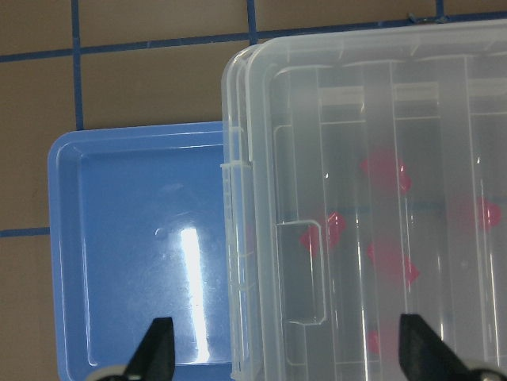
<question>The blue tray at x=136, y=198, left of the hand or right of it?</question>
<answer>left</answer>
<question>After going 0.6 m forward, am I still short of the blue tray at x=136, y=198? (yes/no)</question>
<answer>no</answer>
